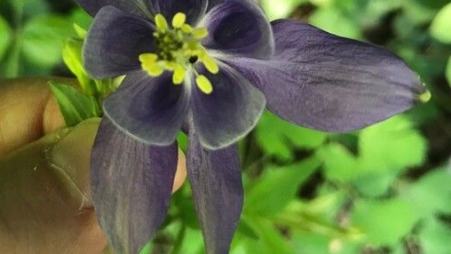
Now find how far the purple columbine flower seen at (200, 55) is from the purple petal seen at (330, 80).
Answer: I'd say 0.020 m.
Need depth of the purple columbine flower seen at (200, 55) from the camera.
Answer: 0.141 m from the camera.
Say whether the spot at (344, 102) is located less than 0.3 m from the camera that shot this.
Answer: Yes.
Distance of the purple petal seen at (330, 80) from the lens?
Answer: It's 0.135 m away.
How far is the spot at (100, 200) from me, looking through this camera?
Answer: Its depth is about 0.135 m.
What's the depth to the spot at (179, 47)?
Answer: Somewhere near 0.143 m.
